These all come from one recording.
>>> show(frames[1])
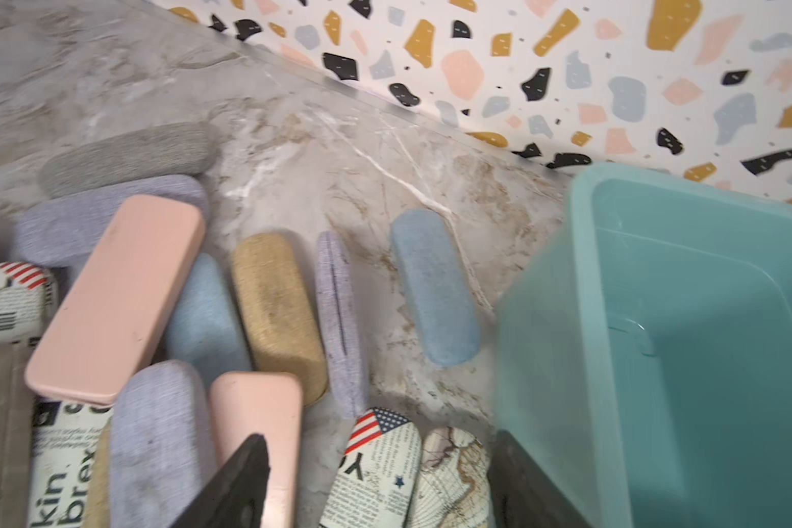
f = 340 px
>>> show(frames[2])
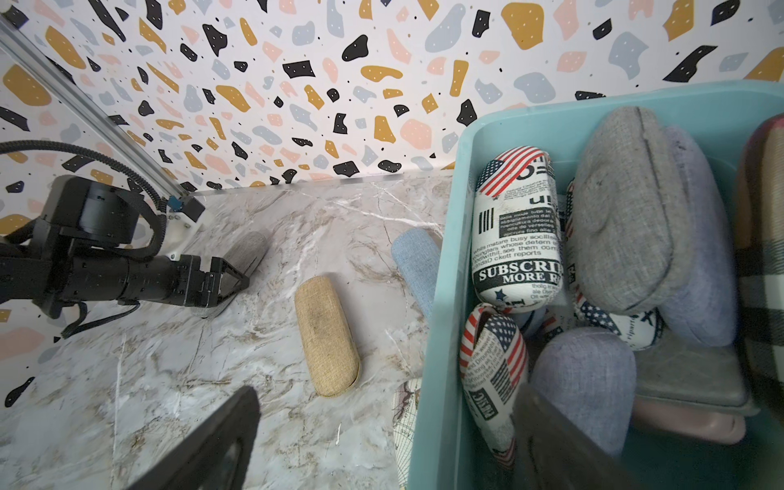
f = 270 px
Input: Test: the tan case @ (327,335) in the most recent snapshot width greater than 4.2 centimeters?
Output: Yes
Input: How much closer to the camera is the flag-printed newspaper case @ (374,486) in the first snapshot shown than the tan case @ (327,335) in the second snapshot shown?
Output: 7.7 centimeters
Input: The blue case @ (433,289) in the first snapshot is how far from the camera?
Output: Approximately 33.1 centimeters
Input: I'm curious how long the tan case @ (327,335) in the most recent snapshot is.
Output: Approximately 15.5 centimeters
